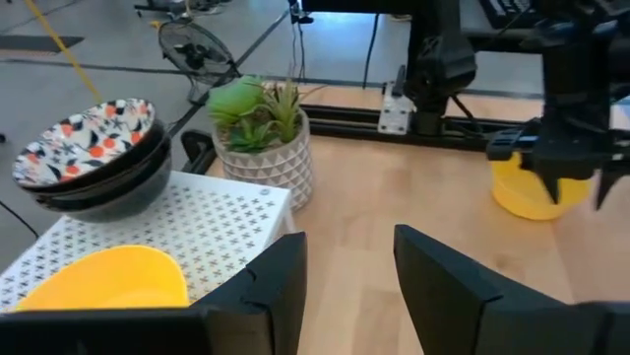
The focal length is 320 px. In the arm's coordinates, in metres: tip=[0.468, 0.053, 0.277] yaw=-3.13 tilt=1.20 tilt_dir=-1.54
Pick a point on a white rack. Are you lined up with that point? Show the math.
White rack: at (217, 232)
Going straight down, the gripper lands: below the picture
Error right in the picture ≈ -0.112 m
Error up in the picture ≈ 0.120 m
Picture right, in the arm's axes = (cos(yaw), sin(yaw)) = (cos(-3.13), sin(-3.13)) = (-1.000, -0.012)
Picture up, in the arm's axes = (-sin(yaw), cos(yaw)) = (0.012, -1.000)
Move = error right × picture right + error up × picture up = -0.112 × (-1.000, -0.012) + 0.120 × (0.012, -1.000) = (0.113, -0.119) m
Target = tip + move = (0.468, 0.053) + (0.113, -0.119) = (0.581, -0.066) m
Distance to move = √(0.113² + (-0.119)²) = 0.164 m
Lined up (within 0.02 m)? 0.164 ≥ 0.02, so no
